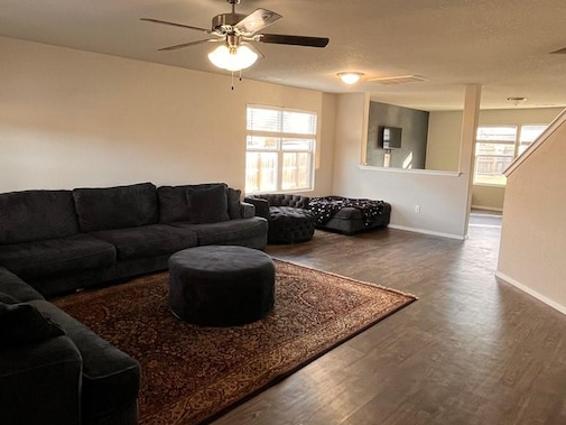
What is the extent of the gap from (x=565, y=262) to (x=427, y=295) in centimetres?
120

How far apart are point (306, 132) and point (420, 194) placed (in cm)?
229

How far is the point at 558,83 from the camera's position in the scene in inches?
238

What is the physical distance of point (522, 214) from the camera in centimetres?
437

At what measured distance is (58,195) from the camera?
13.8ft

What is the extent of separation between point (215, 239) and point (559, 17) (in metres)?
3.70

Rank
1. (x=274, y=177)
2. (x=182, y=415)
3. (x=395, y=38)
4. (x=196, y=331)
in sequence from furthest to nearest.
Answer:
(x=274, y=177) > (x=395, y=38) > (x=196, y=331) > (x=182, y=415)

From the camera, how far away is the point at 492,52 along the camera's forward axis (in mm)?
4201

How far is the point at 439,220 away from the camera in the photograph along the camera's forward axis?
274 inches

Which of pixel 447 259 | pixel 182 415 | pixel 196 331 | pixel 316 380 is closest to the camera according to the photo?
pixel 182 415

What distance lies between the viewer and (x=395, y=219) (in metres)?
7.51

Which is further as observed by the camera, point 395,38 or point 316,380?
point 395,38

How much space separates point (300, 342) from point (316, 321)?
0.39 m

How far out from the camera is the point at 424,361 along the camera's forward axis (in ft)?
9.29

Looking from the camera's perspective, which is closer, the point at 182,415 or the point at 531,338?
the point at 182,415

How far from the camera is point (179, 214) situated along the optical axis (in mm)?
5074

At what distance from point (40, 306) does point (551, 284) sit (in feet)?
13.9

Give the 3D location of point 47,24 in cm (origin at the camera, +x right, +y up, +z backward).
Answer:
(-202, 162, -337)

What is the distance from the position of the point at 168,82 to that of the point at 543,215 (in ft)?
14.8

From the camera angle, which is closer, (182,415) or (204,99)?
(182,415)

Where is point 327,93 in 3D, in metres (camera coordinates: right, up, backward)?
(0.85, 2.27, -7.83)

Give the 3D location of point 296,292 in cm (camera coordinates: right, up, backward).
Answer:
(12, -76, -397)

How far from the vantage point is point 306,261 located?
200 inches
